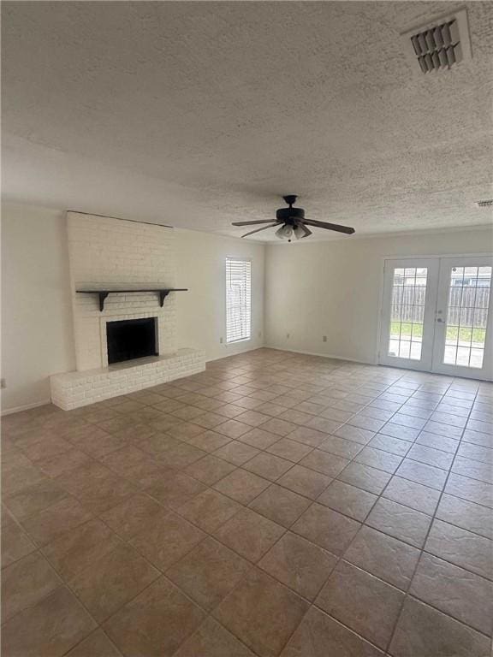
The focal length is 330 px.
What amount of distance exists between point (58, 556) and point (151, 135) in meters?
2.59

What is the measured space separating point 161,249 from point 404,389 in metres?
4.40

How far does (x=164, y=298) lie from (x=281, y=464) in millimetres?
3549

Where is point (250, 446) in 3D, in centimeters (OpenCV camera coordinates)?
(4, 116, 325)

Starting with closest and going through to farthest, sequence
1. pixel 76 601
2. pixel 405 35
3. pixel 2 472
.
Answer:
pixel 405 35 < pixel 76 601 < pixel 2 472

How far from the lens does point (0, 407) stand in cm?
402

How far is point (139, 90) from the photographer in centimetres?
155

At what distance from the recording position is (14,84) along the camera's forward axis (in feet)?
4.93

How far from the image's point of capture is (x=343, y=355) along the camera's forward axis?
22.7 feet

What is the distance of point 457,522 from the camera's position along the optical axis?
2262 mm

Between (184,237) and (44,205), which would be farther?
(184,237)

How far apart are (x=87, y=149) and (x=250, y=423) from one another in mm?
2979

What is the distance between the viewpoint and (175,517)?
7.52 ft

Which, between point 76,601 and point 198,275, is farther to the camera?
point 198,275

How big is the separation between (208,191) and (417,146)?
1.84m

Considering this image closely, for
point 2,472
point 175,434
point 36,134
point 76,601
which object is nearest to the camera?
point 76,601

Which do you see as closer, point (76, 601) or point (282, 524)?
point (76, 601)

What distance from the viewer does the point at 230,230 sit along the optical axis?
5805 mm

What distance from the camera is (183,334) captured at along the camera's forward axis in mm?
6125

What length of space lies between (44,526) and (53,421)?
1875 millimetres

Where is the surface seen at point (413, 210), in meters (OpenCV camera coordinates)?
(2.05, -1.45, 4.08)

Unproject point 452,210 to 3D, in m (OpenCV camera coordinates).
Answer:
(2.54, -1.45, 4.11)

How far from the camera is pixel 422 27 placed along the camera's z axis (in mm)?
1146
